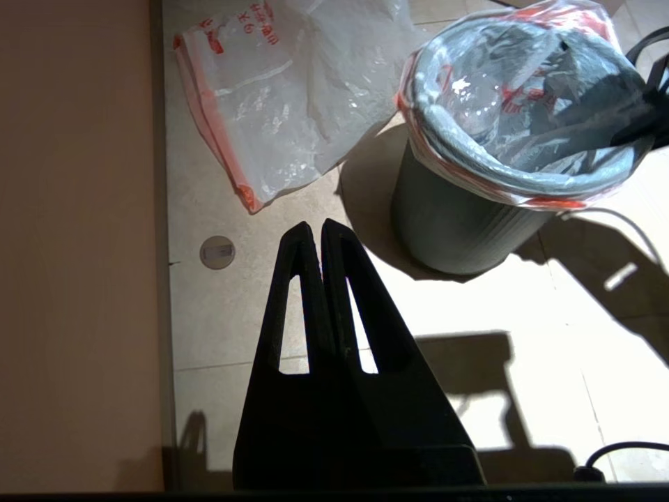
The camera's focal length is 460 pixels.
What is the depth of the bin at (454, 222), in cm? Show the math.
Physical span ≈ 18.9 cm
Endpoints: (393, 193), (513, 251)
Apparent span = √((513 - 393)² + (251 - 193)²) = 133 px
Distance = focal length × physical span / apparent span = 460 × 18.9 / 133 = 65.4 cm
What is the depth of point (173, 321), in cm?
75.3
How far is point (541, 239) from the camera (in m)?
0.75
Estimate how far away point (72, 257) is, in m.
0.40
